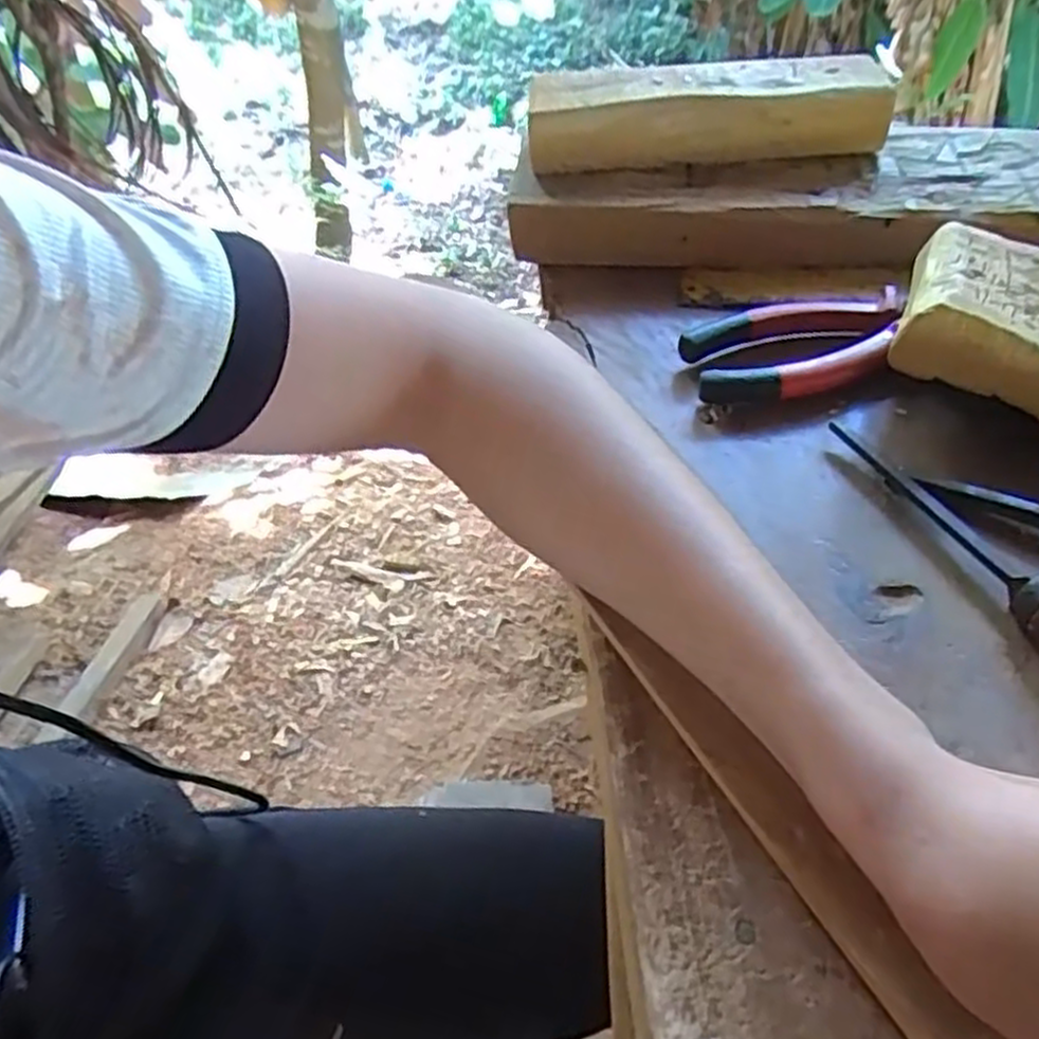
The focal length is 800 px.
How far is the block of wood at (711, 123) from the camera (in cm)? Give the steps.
Edges: (527, 123), (896, 100)
Real size: about 22.5 cm
Size in pixels = sqrt((896 - 527)^2 + (123 - 100)^2) = 370 px
Depth = focal length * real size / size in pixels = 800 * 22.5 / 370 = 48.6 cm
